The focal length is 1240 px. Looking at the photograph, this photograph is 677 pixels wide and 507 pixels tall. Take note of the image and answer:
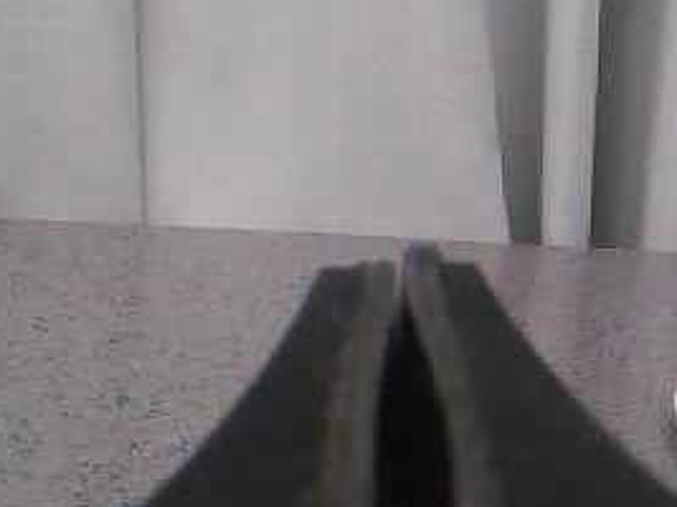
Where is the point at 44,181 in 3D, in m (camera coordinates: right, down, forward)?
(-0.149, -0.037, 0.641)

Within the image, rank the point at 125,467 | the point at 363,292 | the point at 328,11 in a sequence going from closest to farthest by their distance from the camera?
the point at 363,292, the point at 125,467, the point at 328,11

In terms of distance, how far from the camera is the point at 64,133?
0.63 meters

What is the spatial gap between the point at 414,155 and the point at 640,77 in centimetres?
13.3

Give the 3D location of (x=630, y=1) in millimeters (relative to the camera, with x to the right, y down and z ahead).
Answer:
(157, -134, 652)

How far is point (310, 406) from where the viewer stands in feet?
0.30

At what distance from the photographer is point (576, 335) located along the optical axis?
532mm

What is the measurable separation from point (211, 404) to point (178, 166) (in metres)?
0.22

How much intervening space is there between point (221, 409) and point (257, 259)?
156 mm

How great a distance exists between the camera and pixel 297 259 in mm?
606

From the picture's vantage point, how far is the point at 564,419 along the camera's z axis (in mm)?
90

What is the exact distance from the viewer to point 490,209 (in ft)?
2.16

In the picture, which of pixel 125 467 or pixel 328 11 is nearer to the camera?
pixel 125 467

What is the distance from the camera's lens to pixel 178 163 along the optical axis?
0.65 m

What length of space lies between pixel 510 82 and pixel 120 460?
0.33 metres

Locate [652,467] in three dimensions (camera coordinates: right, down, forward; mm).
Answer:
(106, 71, 430)

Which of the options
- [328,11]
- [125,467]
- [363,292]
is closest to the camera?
[363,292]

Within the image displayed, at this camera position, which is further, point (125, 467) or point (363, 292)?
point (125, 467)

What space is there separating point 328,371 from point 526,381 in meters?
0.01

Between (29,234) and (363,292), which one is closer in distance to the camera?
(363,292)

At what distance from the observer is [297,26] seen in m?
0.62

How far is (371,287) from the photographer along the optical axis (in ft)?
0.38

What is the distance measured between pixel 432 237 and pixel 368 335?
0.55 m
